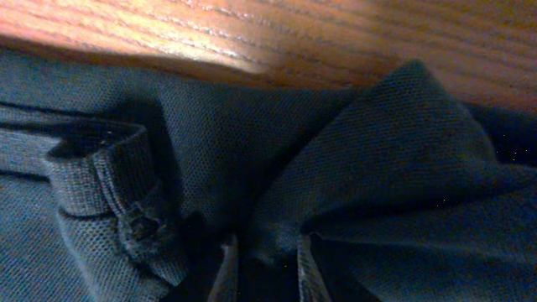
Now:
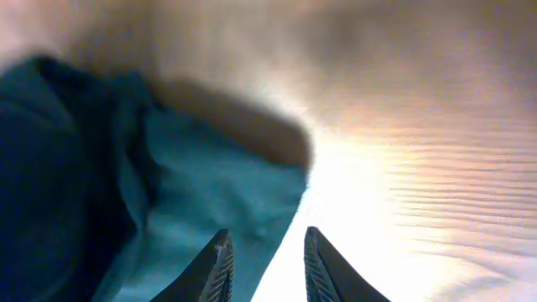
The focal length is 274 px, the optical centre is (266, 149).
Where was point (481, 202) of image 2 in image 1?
out of view
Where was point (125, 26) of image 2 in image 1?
out of view
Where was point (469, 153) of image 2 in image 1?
out of view
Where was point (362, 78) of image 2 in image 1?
out of view
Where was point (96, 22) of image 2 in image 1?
out of view
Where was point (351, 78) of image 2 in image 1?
out of view
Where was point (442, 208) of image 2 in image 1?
out of view
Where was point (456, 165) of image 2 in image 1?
out of view
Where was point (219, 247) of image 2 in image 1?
on the gripper
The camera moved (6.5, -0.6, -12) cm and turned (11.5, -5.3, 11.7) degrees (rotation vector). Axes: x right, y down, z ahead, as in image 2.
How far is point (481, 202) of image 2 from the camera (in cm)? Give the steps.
In image 1: out of view, so can't triangulate
Estimated depth ≈ 18.6 cm
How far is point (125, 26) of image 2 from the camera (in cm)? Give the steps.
In image 1: out of view, so can't triangulate
Estimated depth ≈ 19.5 cm
